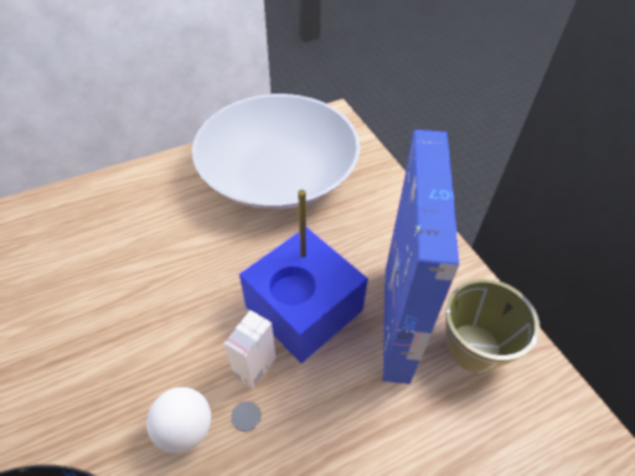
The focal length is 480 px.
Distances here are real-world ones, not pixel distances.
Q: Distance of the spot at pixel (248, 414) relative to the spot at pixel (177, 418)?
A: 5 cm
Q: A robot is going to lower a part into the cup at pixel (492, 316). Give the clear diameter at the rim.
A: 6 cm
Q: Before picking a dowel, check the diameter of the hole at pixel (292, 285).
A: 3 cm
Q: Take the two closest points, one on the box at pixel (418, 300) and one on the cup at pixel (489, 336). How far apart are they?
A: 2 cm
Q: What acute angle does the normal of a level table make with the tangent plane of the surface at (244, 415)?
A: 90°
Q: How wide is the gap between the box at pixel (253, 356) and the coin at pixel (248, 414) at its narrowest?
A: 1 cm
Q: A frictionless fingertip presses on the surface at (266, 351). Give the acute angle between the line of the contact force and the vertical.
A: 90°
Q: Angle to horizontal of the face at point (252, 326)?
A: 0°
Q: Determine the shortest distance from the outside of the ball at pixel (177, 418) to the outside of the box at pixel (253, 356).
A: 3 cm
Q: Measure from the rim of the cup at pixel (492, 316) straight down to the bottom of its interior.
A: 5 cm
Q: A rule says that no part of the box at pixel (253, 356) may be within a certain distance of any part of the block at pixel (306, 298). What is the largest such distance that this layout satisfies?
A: 1 cm
